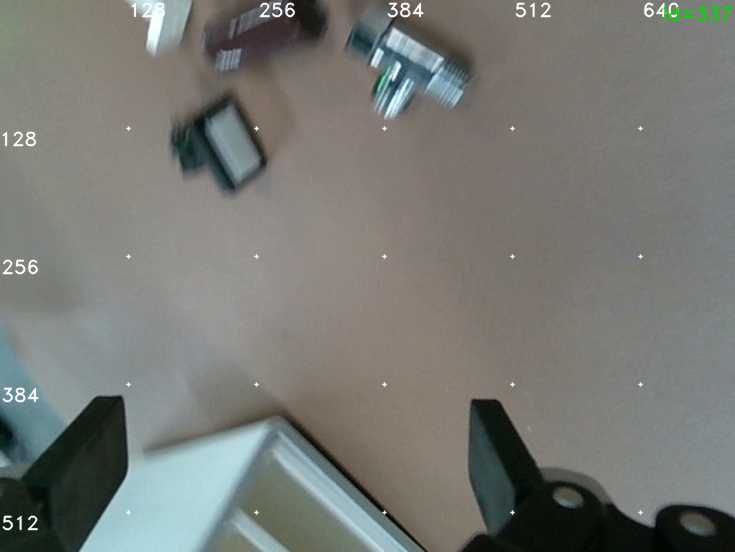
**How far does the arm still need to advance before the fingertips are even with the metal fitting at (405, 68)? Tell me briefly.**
109 millimeters.

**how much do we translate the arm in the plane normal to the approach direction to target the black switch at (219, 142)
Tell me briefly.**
You'd go 56 millimeters left and 86 millimeters up.

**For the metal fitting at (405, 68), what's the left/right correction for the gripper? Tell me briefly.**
From here, 42 millimeters right.

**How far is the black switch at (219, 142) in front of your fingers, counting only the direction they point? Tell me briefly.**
The black switch at (219, 142): 179 millimeters.

